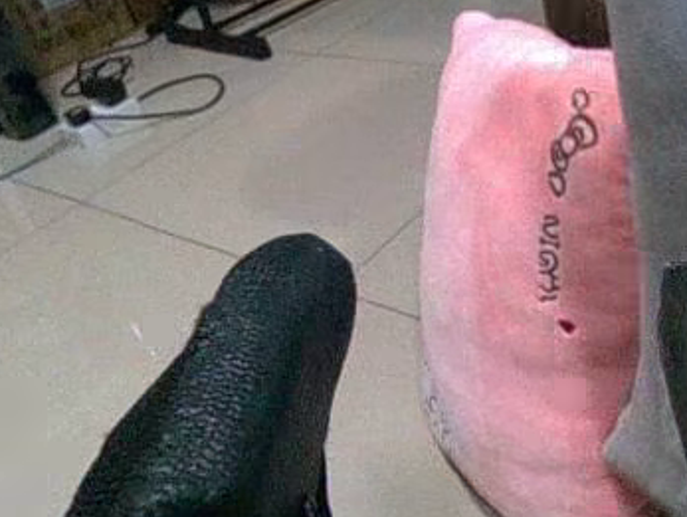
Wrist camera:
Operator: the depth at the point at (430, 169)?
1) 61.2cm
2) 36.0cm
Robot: 1
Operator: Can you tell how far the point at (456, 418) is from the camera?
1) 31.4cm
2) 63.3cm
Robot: 2
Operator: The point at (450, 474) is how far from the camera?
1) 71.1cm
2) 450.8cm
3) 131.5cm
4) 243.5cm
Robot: 1
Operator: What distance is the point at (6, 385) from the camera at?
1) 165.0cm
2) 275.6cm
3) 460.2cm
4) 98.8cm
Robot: 4
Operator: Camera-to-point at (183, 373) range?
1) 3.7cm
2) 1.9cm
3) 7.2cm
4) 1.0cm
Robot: 3
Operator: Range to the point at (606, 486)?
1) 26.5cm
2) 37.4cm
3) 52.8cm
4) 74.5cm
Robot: 3
